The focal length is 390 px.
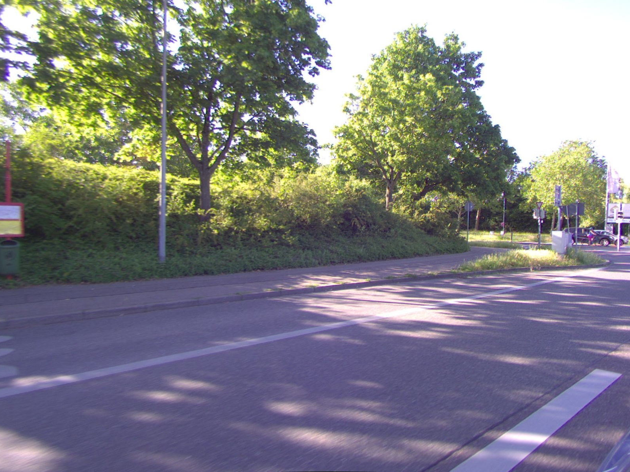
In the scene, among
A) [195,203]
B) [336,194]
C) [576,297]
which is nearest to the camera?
[576,297]

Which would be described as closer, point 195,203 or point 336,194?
point 195,203

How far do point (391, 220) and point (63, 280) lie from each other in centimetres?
1372

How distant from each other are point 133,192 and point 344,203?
28.2 ft

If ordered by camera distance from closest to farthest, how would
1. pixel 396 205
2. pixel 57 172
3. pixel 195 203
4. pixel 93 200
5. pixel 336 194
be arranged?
pixel 93 200 < pixel 57 172 < pixel 195 203 < pixel 336 194 < pixel 396 205

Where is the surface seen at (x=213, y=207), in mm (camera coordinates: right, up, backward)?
(-3688, 1014, -14399)

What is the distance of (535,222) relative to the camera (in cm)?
7454

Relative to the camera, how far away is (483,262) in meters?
14.6

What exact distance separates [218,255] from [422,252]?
1021 centimetres

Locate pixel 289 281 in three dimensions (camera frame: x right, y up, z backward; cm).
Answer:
(-66, -117, -1050)

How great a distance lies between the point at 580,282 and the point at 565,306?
4641 mm

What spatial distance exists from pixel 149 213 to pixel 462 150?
18379 millimetres

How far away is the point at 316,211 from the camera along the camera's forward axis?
1603 centimetres

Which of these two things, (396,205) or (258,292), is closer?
(258,292)

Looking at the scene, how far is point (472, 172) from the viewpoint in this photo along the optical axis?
23331mm

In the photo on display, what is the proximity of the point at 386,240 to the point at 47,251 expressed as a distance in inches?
470

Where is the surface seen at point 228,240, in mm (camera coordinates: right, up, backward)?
(-2835, -151, -13087)

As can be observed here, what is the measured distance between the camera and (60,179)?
10.9 meters

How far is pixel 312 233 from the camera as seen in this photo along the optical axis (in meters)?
16.0

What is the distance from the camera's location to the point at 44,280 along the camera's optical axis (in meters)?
9.57

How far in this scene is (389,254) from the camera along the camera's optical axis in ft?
54.7

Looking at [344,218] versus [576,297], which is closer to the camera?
[576,297]

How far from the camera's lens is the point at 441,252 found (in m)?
19.6
